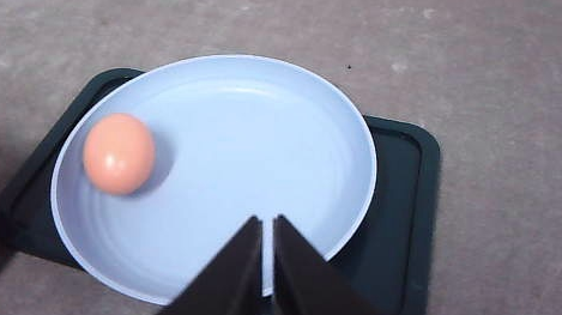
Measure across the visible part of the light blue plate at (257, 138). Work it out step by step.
Actual span ~ 19.3 cm
Edges: (51, 192), (375, 162)
Span in the image = sqrt((375 - 51)**2 + (192 - 162)**2) = 325 px
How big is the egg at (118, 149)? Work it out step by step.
Actual span ~ 5.1 cm
Edges: (118, 114), (118, 194)
Span in the image = 194 - 114 = 80 px
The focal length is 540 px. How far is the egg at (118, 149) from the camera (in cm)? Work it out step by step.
Depth = focal length * actual span / span in the image = 540 * 5.1 / 80 = 34.4 cm
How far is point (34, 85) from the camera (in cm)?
43.2
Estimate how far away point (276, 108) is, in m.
0.39
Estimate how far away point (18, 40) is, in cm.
47.4
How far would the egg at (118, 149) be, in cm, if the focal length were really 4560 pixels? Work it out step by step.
Depth = focal length * actual span / span in the image = 4560 * 5.1 / 80 = 290.7 cm
